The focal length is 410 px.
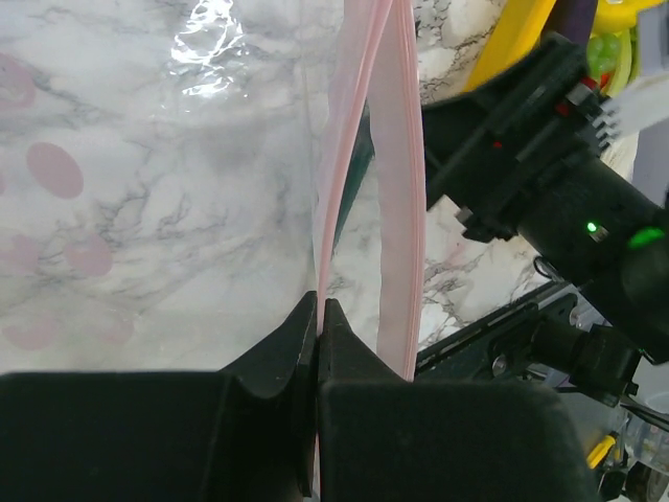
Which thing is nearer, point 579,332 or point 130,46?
point 130,46

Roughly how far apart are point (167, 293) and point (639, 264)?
279 millimetres

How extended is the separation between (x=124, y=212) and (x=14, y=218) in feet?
0.189

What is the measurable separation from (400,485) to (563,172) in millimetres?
221

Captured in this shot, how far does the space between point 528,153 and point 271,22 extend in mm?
202

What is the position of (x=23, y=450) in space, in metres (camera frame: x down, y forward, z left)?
(0.014, 0.029, 0.023)

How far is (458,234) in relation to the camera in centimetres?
44.7

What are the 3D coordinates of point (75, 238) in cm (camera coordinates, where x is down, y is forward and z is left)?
(-1.1, 25.1, 16.2)

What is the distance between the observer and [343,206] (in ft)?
1.156

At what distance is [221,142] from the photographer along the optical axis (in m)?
0.288

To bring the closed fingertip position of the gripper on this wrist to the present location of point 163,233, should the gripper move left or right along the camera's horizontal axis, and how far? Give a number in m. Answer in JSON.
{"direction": "left", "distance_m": 0.112}

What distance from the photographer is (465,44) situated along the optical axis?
39.5cm

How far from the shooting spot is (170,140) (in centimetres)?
26.9

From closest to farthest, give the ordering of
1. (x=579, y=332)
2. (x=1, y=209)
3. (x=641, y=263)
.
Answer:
(x=641, y=263)
(x=1, y=209)
(x=579, y=332)

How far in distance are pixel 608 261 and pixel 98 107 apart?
0.295 meters

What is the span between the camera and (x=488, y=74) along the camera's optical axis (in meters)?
0.382

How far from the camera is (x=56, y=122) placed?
234 mm

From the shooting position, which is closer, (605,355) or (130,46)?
(130,46)

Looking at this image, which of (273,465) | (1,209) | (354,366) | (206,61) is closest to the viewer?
(273,465)

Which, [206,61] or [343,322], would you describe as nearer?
[343,322]

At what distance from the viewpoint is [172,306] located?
0.293 metres

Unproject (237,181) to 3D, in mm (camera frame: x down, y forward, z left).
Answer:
(-55, 300, 73)

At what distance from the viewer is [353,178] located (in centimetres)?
35.4

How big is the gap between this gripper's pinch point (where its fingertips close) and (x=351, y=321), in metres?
0.244

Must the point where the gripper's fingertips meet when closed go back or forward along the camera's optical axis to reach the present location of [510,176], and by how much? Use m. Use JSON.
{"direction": "forward", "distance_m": 0.062}

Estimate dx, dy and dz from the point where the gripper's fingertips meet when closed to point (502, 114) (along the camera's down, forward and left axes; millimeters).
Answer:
(-86, 44, -85)

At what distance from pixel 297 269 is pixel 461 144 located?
6.86 inches
